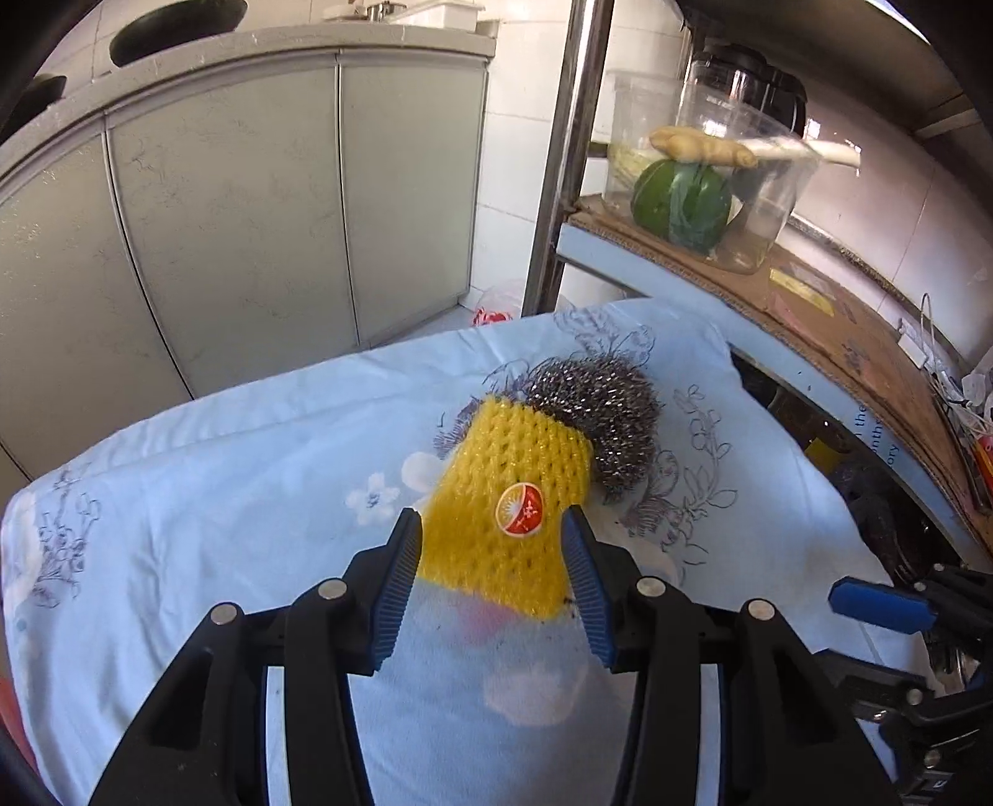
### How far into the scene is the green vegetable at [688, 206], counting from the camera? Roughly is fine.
Judging by eye, the green vegetable at [688, 206] is 11 inches from the camera.

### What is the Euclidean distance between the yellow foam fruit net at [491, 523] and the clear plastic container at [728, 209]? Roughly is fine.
Going straight from the yellow foam fruit net at [491, 523] to the clear plastic container at [728, 209] covers 14 inches.

